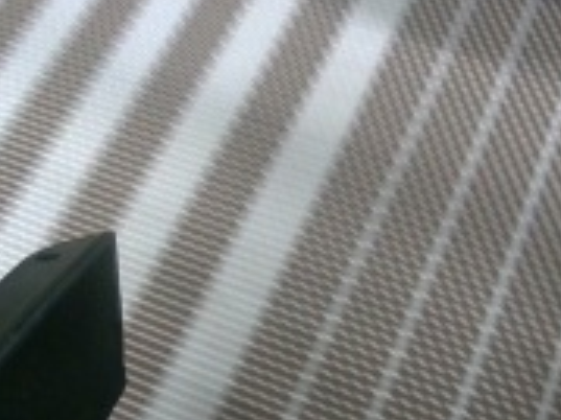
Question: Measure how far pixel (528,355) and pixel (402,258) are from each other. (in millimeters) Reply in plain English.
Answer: Measured point to point, pixel (528,355) and pixel (402,258) are 27 mm apart.

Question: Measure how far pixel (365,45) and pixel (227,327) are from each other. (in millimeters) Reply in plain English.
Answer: Measured point to point, pixel (365,45) and pixel (227,327) are 67 mm apart.

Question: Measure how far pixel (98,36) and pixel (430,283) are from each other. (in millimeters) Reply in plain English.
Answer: Measured point to point, pixel (98,36) and pixel (430,283) are 92 mm apart.

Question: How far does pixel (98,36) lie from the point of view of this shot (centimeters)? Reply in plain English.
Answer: Looking through the camera, pixel (98,36) is about 16 cm away.

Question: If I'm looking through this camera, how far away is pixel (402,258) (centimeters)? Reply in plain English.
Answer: The range from the camera to pixel (402,258) is 12 cm.

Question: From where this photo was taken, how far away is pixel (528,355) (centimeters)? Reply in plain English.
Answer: In this image, the depth of pixel (528,355) is roughly 11 cm.

